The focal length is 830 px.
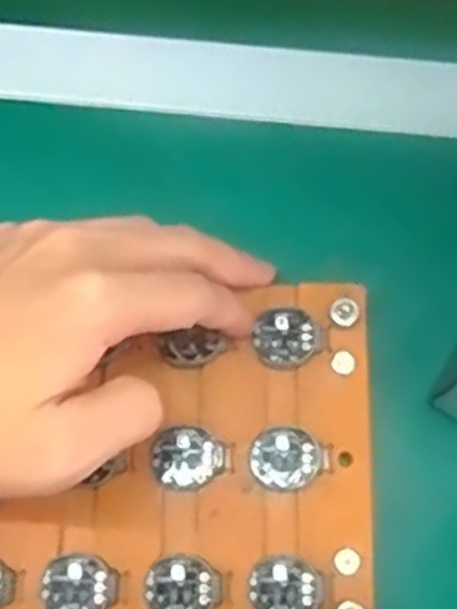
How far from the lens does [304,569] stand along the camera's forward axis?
1.049 feet

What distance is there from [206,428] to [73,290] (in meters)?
0.10

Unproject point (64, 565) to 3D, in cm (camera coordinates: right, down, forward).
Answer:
(-6.3, 10.1, 32.4)

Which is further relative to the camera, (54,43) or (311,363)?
(54,43)

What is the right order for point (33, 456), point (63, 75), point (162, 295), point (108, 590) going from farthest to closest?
1. point (63, 75)
2. point (108, 590)
3. point (162, 295)
4. point (33, 456)

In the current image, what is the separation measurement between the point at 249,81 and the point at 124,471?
0.19 m

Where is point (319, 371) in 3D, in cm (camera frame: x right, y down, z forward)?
(3.8, 2.8, 34.4)

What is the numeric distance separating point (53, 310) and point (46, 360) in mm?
16

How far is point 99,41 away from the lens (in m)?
0.41

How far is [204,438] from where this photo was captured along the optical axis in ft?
1.10

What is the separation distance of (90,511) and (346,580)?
0.339ft

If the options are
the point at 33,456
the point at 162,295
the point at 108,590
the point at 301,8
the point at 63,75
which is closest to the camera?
the point at 33,456

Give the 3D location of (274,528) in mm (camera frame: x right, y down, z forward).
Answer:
(18, 88, 326)

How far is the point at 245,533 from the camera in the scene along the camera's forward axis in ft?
1.07

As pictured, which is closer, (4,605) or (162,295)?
(162,295)

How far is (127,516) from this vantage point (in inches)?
12.99

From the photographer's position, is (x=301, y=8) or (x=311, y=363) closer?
(x=311, y=363)

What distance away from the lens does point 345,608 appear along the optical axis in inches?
12.20

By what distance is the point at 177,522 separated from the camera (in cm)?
32.9

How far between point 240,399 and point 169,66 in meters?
0.17

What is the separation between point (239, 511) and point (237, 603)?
0.03m

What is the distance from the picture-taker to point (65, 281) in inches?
10.58

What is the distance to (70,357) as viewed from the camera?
263 millimetres
